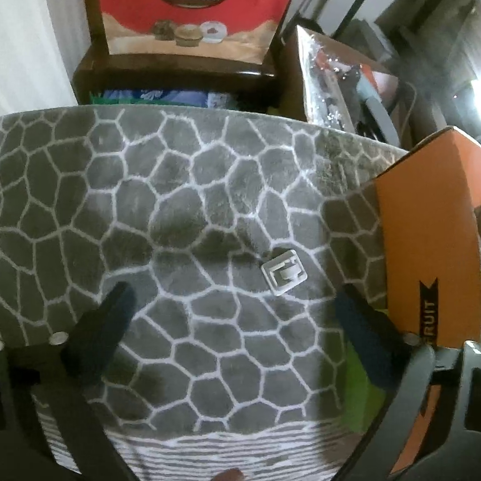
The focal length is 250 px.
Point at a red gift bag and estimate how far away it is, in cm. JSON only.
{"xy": [192, 4], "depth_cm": 31.4}
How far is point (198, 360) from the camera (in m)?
0.14
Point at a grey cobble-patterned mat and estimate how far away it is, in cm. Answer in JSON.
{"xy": [138, 205], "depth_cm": 15.4}
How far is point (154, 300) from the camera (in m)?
0.14
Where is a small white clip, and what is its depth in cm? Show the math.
Pixel: (284, 273)
Edges: (275, 256), (292, 288)
Size in pixels = √((292 - 275)² + (288 - 256)²) = 36 px
Physical size ≈ 2.4 cm
Depth = focal length · physical size / size in pixels = 250 · 2.4 / 36 = 16.7 cm
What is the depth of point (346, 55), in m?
0.50
